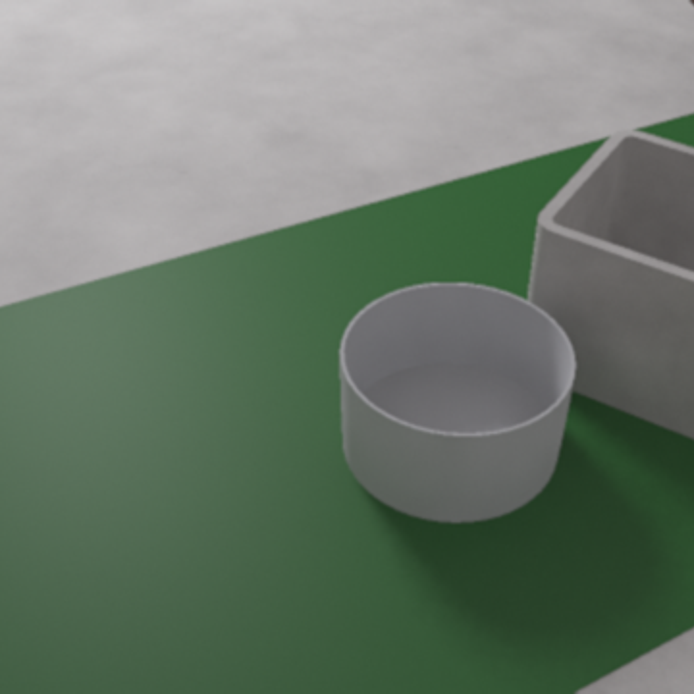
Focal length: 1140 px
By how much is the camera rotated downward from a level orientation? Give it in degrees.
40 deg
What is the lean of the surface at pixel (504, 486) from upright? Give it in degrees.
2 deg
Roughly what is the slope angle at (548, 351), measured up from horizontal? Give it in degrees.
89 deg
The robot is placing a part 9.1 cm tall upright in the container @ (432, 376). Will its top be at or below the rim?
no
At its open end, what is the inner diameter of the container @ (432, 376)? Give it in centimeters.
8.9 cm
